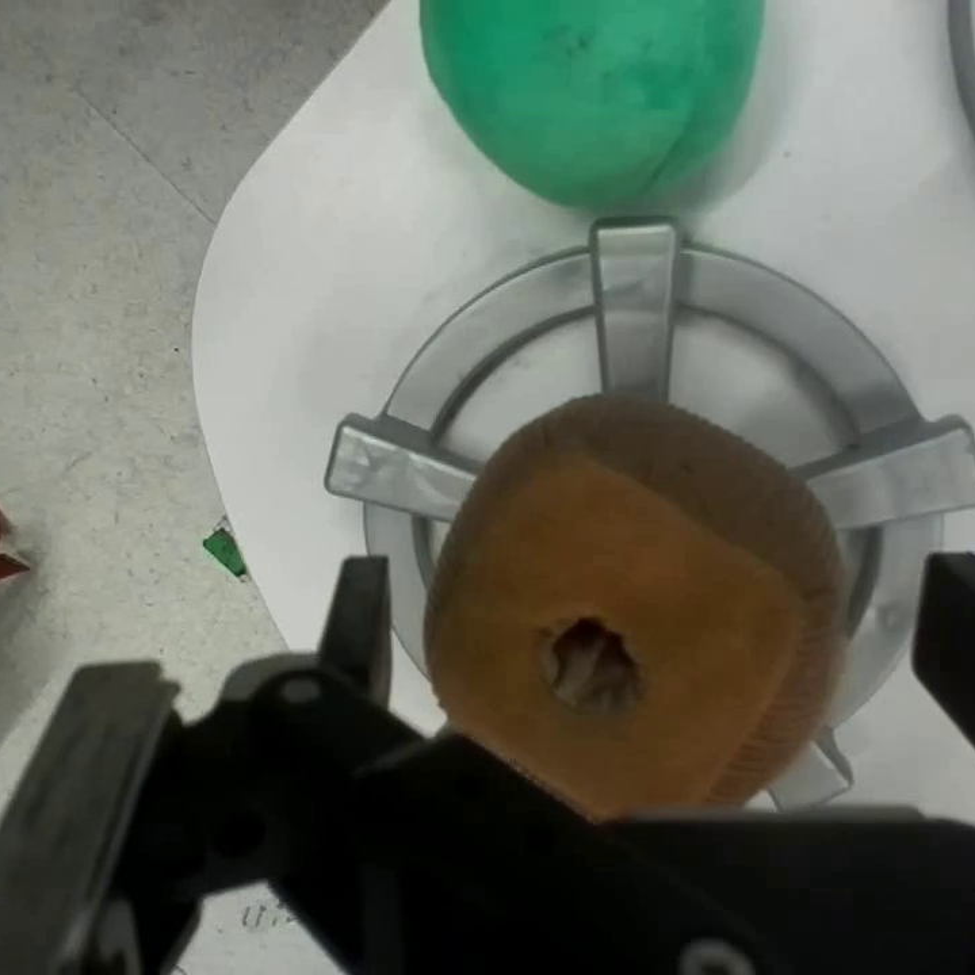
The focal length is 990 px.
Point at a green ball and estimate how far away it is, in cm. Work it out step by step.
Pixel: (596, 85)
Edge pixels: (448, 104), (742, 104)
Span in pixels = 742 − 448 = 294 px
Physical span ≈ 5.2 cm
Depth = focal length × physical span ÷ span in pixels = 990 × 5.2 ÷ 294 = 17.5 cm
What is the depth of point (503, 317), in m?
0.224
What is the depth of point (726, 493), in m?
0.166
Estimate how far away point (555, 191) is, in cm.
18.2
